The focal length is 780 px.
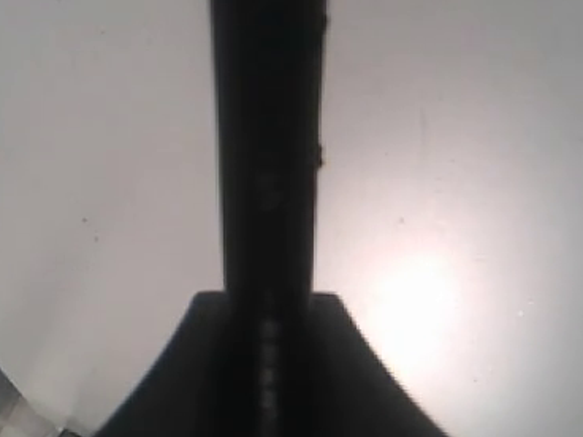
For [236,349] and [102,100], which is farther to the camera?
[102,100]

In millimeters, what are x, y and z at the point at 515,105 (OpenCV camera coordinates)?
(45, -23, 157)

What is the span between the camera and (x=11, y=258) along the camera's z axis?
0.41 m

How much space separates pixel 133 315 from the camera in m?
0.40

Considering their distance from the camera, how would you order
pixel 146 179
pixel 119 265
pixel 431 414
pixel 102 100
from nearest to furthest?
pixel 102 100, pixel 146 179, pixel 431 414, pixel 119 265

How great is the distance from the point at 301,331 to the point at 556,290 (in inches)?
4.93

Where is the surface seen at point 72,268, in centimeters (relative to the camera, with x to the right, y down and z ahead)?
(-10.7, 2.4, 37.9)

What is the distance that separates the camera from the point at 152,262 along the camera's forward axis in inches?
12.61

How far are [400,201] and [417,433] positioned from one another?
0.416 feet

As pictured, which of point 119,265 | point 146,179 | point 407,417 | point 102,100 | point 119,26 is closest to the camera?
point 407,417

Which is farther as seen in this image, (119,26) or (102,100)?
(102,100)

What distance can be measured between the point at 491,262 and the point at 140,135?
0.11m

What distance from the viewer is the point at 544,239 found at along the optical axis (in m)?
0.19

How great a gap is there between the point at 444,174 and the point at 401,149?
0.01 m

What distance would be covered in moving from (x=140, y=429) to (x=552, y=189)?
0.12 metres

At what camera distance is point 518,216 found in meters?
0.19

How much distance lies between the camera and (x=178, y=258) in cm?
30.6

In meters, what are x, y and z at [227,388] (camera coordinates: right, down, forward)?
(-0.007, 0.018, 0.087)

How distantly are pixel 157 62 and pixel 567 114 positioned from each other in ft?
0.33

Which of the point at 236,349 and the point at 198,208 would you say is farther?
the point at 198,208

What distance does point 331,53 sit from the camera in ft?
0.55

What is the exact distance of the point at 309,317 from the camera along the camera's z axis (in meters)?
0.10

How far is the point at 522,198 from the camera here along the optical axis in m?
0.18
